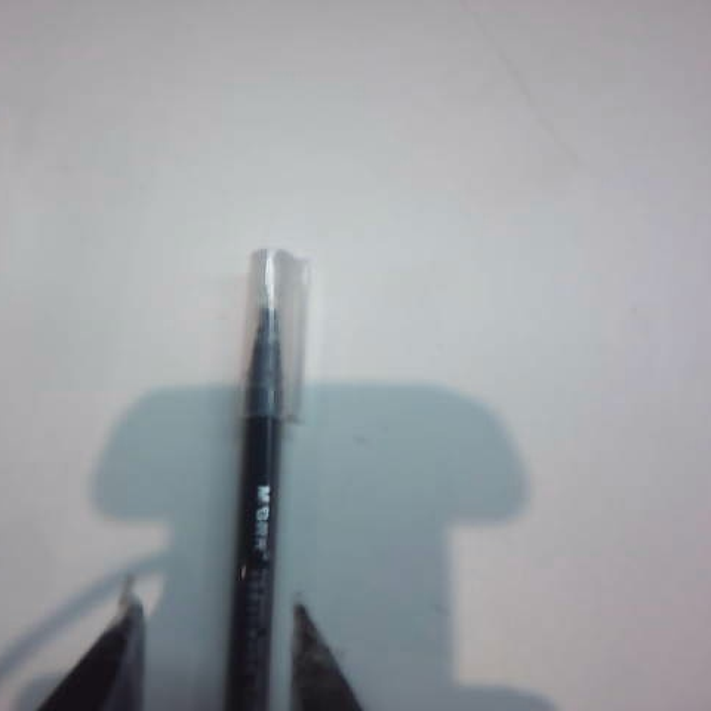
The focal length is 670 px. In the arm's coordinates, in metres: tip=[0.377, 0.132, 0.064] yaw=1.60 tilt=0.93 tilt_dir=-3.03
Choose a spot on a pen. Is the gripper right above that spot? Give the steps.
Pen: pixel (277, 274)
Where the gripper would land: (249, 615)
Error right in the picture ≈ 0.004 m
Error up in the picture ≈ 0.070 m
Picture right, in the arm's axes = (cos(yaw), sin(yaw)) = (cos(1.60), sin(1.60)) = (-0.029, 1.000)
Picture up, in the arm's axes = (-sin(yaw), cos(yaw)) = (-1.000, -0.029)
Move = error right * picture right + error up * picture up = 0.004 * (-0.029, 1.000) + 0.070 * (-1.000, -0.029) = (-0.070, 0.002) m
Goal = tip + move = (0.377, 0.132) + (-0.070, 0.002) = (0.307, 0.134) m
Distance to move = sqrt((-0.070)^2 + 0.002^2) = 0.070 m
Lined up (within 0.02 m)? 0.070 >= 0.02, so no
